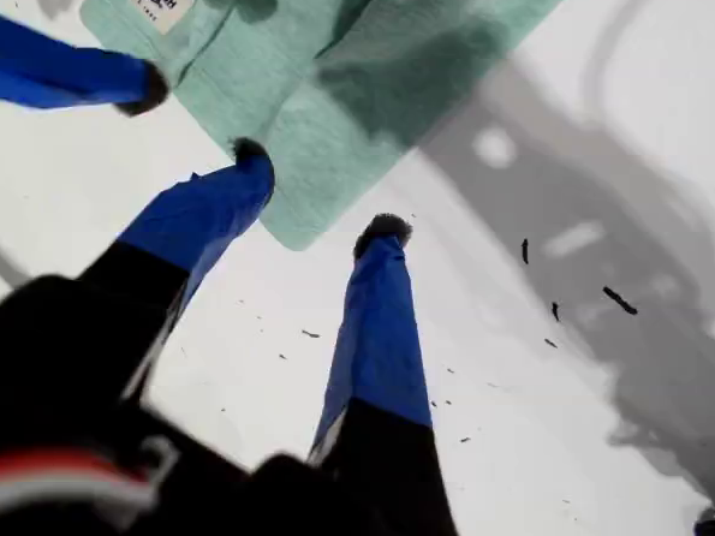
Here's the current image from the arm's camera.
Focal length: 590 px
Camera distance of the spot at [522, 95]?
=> about 20.4 cm
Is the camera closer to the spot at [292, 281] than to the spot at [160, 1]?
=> nope
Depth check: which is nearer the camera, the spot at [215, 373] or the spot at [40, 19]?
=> the spot at [40, 19]
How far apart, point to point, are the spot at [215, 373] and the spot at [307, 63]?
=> about 22.0 cm
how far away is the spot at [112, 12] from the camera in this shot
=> about 26.0 cm
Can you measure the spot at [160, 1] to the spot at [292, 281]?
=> about 13.9 cm
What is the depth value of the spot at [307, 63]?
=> about 23.2 cm
